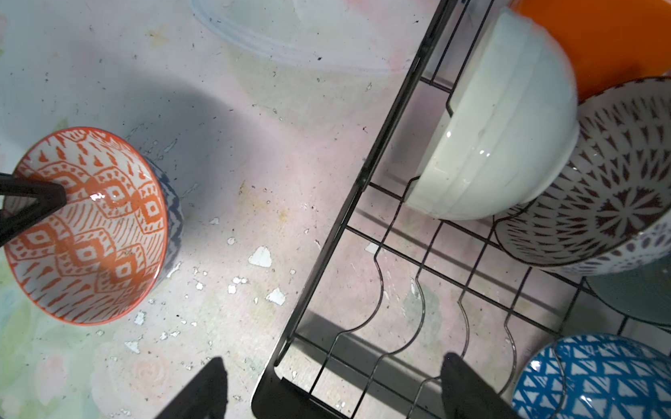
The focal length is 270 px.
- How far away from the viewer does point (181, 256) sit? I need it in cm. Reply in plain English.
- Seen from the camera, point (181, 256) lies at a depth of 25.3 centimetres.
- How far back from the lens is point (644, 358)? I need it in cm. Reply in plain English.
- From the viewpoint of this photo, point (644, 358) is 18.8 centimetres away.
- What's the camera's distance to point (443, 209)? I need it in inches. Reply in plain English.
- Seen from the camera, point (443, 209) lies at a depth of 6.3 inches.
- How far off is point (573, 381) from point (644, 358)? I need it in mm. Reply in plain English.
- The Euclidean distance from point (644, 358) to point (573, 381) measures 45 millimetres.
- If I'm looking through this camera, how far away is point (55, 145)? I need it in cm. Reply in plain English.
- Seen from the camera, point (55, 145) lies at a depth of 17.7 centimetres.
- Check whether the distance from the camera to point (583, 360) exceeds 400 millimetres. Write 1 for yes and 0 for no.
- 0
